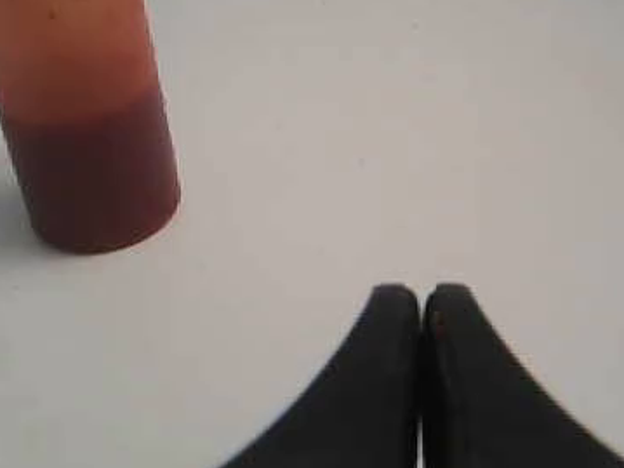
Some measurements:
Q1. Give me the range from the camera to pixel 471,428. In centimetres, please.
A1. 7.9 centimetres

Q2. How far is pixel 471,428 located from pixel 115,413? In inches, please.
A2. 11.1 inches

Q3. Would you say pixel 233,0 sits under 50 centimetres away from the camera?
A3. no

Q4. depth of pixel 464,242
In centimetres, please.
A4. 40.7 centimetres

